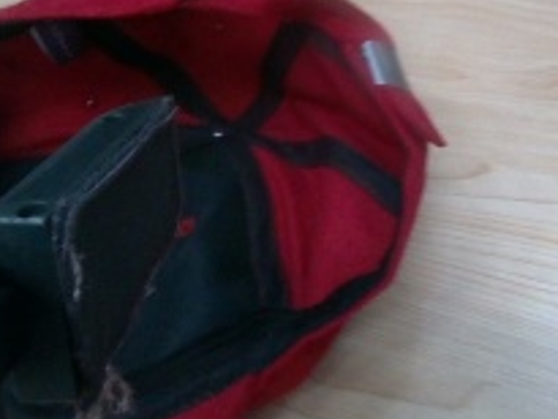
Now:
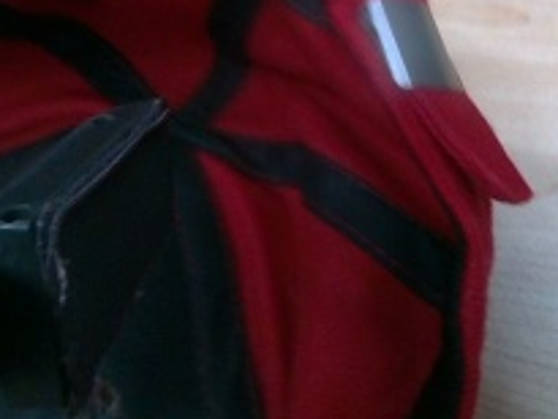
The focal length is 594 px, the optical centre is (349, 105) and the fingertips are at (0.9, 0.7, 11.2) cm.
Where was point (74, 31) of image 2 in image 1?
[175, 65]
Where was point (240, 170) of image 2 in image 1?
[275, 155]
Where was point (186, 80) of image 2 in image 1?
[239, 103]
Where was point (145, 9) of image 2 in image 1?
[223, 53]
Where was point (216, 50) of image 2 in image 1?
[261, 85]
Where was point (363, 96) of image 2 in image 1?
[359, 101]
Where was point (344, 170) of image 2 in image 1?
[346, 150]
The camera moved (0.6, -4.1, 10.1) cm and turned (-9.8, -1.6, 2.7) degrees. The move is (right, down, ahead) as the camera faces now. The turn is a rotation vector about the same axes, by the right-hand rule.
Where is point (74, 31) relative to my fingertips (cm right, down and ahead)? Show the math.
In image 1: (175, 65)
Lens distortion: small
Corrected for the turn = (175, 65) rotated by (9.8, 1.6, -2.7) degrees = (185, -30)
Disparity in x = 185 - 74 = 111 px
Pixels from centre = 185 - 349 = -164 px
Depth = (focal length * move right - pixels from centre * move ahead) / disparity = (594 * 0.6 - (-164) * 10.1) / 111 = (356.4 - (-1656.4)) / 111 = 2012.8 / 111 = 18.1 cm
Right of the camera = (x - centre x) * depth / focal length = (74 - 349) * 18.1 / 594 = -8.4 cm
Down from the camera = (y - centre y) * depth / focal length = (31 - 105) * 18.1 / 594 = -2.3 cm
Offset = (right, down, depth) - fingertips = (-8.4, -2.3, 18.1) - (0.9, 0.7, 11.2) = (-9.3, -3.0, 6.9) cm
Is that point where the fingertips would close? no
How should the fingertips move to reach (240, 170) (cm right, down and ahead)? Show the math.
In image 1: (275, 155)
Lens distortion: small
Corrected for the turn = (275, 155) rotated by (9.8, 1.6, -2.7) degrees = (292, 56)
Disparity in y = 56 - 170 = -114 px
Pixels from centre = 56 - 105 = -49 px
Depth = (focal length * move down - pixels from centre * move ahead) / disparity = (594 * (-4.1) - (-49) * 10.1) / (-114) = (-2435.4 - (-494.9)) / (-114) = -1940.5 / (-114) = 17.0 cm
Right of the camera = (x - centre x) * depth / focal length = (240 - 349) * 17.0 / 594 = -3.1 cm
Down from the camera = (y - centre y) * depth / focal length = (170 - 105) * 17.0 / 594 = 1.9 cm
Offset = (right, down, depth) - fingertips = (-3.1, 1.9, 17.0) - (0.9, 0.7, 11.2) = (-4.0, 1.2, 5.8) cm
Is that point where the fingertips would close? no
